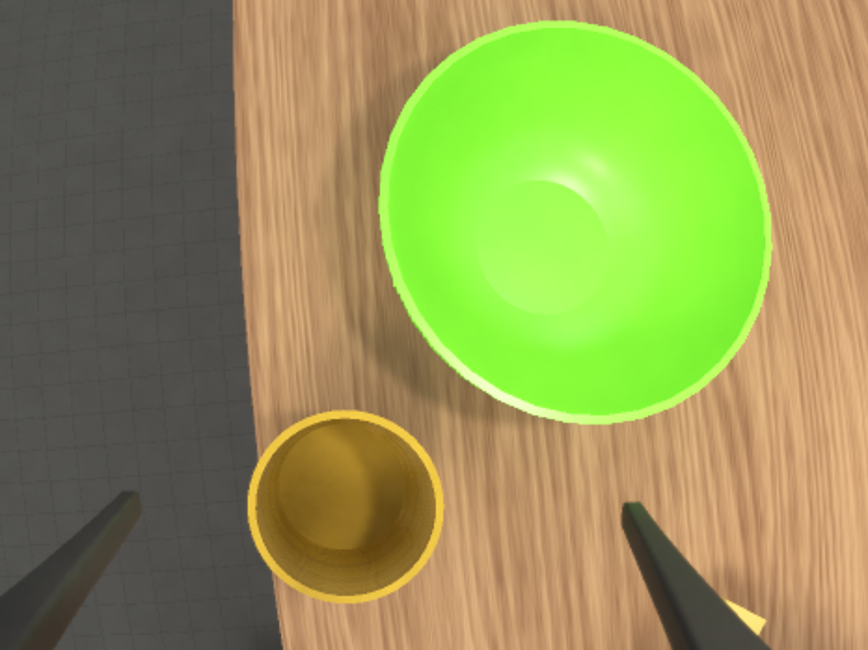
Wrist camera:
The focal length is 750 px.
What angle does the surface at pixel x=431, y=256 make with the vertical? approx. 43 deg
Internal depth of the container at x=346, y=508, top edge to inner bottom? approx. 6.5 cm
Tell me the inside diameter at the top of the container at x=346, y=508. approx. 5.8 cm
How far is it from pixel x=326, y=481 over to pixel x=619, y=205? approx. 17.3 cm
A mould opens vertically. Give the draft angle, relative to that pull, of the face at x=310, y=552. approx. 5 deg
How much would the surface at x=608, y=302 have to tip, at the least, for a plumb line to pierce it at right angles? approx. 16 deg
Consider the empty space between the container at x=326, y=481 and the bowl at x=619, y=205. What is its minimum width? approx. 2.6 cm
